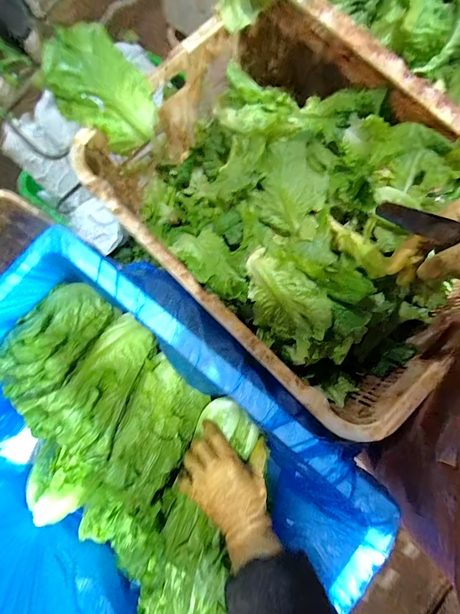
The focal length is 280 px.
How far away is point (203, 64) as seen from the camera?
52.2 cm

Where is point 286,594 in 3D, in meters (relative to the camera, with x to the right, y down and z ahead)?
(0.058, 0.291, 0.287)

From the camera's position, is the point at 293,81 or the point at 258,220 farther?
the point at 293,81

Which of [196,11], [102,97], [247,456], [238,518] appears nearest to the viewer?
[238,518]

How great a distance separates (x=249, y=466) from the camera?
408mm

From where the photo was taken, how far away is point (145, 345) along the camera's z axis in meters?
0.441

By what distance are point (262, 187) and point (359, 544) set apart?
20.12 inches

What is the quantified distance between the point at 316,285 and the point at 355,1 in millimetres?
586

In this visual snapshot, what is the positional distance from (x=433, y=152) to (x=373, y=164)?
108mm

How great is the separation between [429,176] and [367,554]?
1.736 ft

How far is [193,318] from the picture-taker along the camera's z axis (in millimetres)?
402

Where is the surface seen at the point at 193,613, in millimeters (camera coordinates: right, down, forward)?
(-49, 409, 377)

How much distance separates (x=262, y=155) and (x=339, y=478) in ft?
1.607

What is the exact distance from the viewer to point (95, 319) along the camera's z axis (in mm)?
456

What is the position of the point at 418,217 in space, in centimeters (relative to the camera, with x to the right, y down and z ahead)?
(17.5, -8.3, 26.2)

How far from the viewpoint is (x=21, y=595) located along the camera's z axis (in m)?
0.386

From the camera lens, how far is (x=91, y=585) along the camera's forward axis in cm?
41.7

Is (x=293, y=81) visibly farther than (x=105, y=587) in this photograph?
Yes

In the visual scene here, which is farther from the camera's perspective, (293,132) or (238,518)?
(293,132)

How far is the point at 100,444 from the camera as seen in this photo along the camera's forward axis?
1.319ft

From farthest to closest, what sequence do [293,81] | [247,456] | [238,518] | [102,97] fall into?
[293,81] → [102,97] → [247,456] → [238,518]

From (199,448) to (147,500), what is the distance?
106 millimetres

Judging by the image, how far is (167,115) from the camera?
23.64 inches
